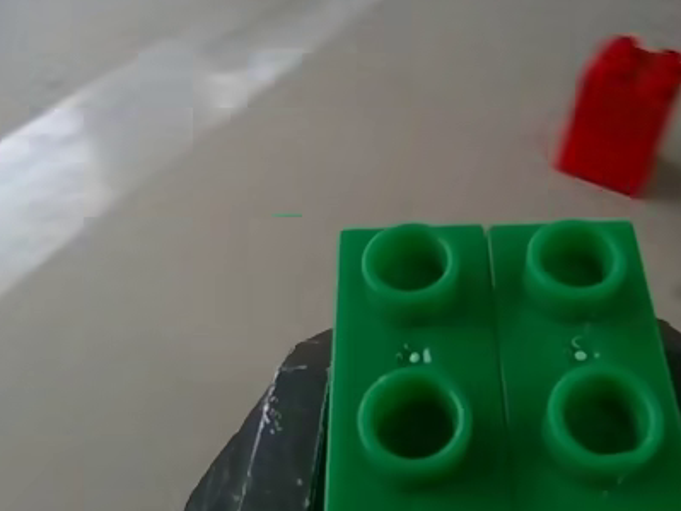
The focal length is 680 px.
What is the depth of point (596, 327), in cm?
7.1
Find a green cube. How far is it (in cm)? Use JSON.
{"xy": [420, 487], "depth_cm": 6.2}
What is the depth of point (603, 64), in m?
0.21
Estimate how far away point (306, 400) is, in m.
0.07
